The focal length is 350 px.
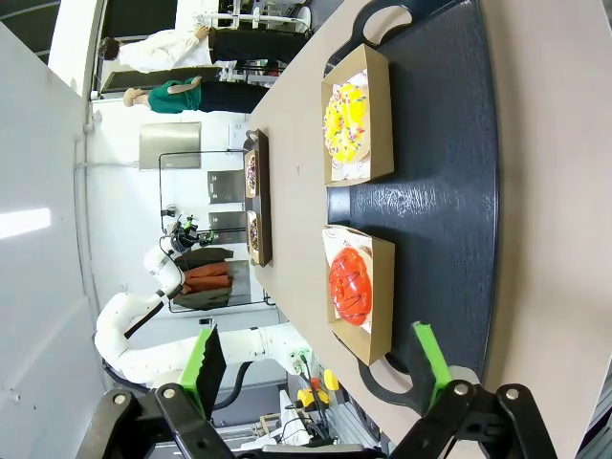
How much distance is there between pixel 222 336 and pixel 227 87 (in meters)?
2.29

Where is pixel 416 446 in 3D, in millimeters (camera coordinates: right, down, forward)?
(25, 48, 67)

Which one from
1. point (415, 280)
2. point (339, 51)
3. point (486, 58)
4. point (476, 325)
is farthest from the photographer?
point (339, 51)

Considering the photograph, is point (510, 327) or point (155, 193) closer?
point (510, 327)

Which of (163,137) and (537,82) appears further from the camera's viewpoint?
(163,137)

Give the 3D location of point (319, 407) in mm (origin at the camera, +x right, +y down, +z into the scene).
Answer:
(41, 534, 996)

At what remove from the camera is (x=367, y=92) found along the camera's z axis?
1.065ft

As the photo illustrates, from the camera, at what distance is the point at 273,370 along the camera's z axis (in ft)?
15.10

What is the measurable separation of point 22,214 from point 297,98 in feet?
8.64

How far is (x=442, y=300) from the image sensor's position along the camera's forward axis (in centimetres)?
29.0

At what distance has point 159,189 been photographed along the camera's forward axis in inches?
153.22

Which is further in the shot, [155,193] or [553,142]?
[155,193]

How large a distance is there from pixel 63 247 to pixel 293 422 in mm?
3013

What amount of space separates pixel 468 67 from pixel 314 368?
1013 mm

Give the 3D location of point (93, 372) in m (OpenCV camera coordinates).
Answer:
(-2.417, 1.535, 3.201)

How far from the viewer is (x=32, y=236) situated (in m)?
2.24

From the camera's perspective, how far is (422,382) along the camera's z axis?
105mm

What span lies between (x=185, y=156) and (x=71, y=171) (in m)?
1.39

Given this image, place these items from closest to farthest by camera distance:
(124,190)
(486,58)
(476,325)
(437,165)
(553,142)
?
(553,142) → (486,58) → (476,325) → (437,165) → (124,190)

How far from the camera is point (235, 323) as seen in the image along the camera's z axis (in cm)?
429.0

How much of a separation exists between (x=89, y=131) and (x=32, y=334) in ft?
8.52

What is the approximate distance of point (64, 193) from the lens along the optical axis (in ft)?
9.73

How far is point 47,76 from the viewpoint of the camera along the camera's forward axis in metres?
2.30
